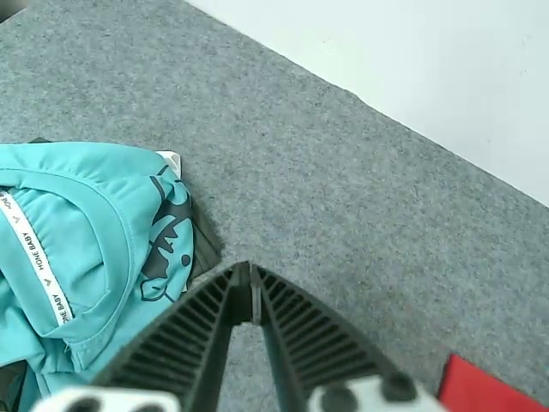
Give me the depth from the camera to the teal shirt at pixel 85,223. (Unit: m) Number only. 0.28
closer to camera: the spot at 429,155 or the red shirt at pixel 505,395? red shirt at pixel 505,395
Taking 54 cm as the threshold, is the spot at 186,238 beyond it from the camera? No
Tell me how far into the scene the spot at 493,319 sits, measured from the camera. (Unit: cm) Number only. 40
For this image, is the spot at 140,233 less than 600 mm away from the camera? Yes
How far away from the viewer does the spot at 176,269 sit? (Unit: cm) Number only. 33
